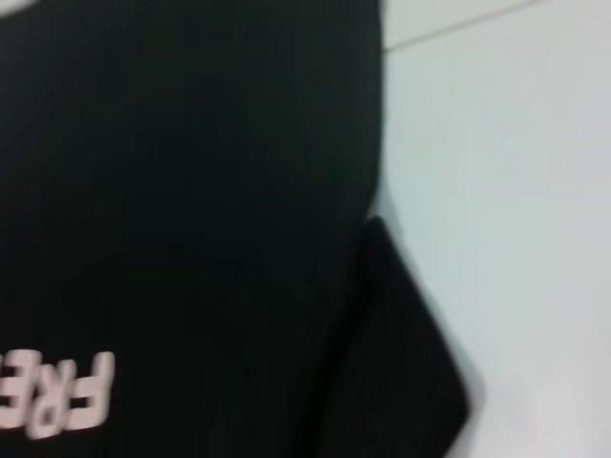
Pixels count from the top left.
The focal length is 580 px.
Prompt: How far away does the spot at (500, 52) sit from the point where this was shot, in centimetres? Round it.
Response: about 33 centimetres

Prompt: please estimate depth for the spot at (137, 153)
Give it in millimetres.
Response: about 458 millimetres

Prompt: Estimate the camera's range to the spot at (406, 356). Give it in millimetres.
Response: about 279 millimetres

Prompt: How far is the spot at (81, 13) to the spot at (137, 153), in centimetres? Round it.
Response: about 24 centimetres

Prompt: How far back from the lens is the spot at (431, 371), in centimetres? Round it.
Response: about 27 centimetres

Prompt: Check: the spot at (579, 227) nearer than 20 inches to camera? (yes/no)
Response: yes

